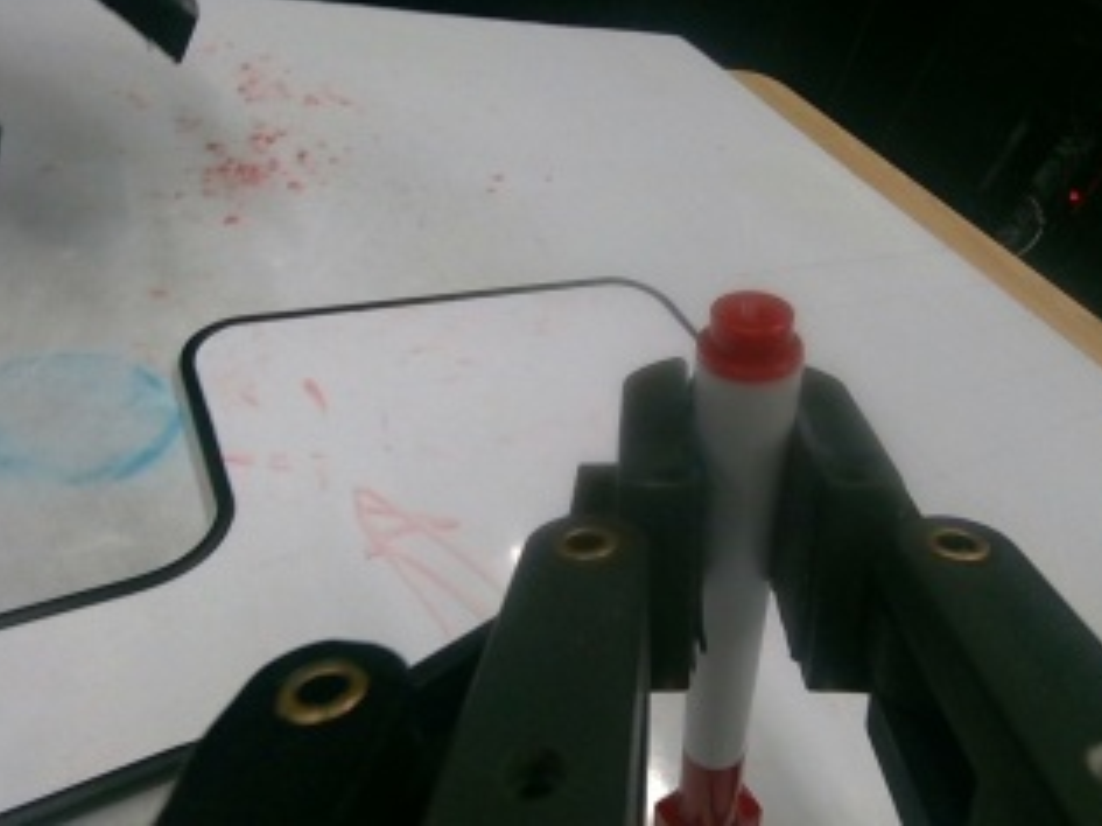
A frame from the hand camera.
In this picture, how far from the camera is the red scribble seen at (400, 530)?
7.1 in
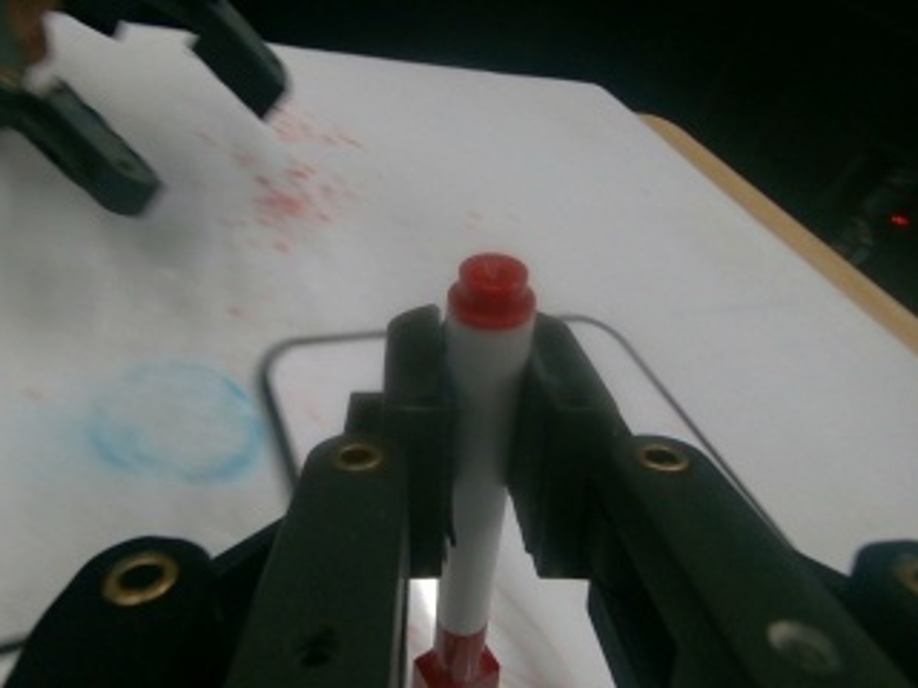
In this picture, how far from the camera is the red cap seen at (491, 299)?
3.3 in
